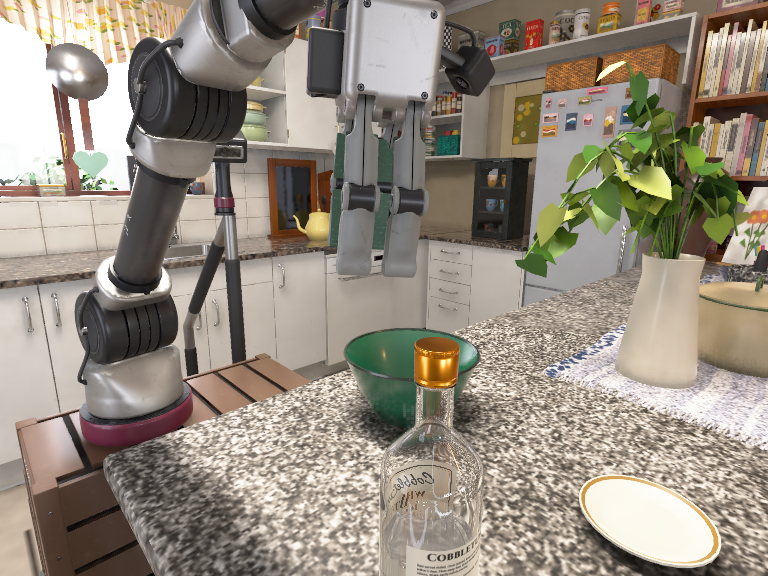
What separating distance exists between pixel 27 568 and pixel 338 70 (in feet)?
6.622

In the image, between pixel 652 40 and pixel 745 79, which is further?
pixel 652 40

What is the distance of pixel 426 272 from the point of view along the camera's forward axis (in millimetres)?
3440

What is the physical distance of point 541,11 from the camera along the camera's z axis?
3023mm

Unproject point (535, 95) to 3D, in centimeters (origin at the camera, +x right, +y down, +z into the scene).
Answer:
(108.0, -137.2, 312.2)

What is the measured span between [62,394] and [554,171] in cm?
267.6

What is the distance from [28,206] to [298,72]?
5.314 ft

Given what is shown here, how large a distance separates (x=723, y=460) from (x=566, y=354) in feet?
1.339

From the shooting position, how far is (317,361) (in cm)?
284.0

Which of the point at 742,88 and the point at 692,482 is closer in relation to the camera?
the point at 692,482

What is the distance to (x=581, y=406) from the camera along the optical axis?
78.7cm

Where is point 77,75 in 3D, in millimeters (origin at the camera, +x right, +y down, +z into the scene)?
(-1461, -1013, 2088)

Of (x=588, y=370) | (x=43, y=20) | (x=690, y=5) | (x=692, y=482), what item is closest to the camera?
(x=692, y=482)

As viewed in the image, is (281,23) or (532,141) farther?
(532,141)

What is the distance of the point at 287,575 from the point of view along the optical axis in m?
0.443

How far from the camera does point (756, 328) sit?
34.91 inches

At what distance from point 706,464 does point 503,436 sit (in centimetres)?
28.1

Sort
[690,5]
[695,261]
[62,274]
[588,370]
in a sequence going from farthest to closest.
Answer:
[690,5], [62,274], [588,370], [695,261]

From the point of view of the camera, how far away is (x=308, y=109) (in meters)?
2.774

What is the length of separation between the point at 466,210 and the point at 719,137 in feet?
5.920

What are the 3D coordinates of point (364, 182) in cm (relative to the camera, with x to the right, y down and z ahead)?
(-1.1, -6.2, 25.8)

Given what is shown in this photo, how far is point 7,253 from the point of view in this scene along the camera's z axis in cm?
213.1

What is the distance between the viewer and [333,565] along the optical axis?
45.5 cm
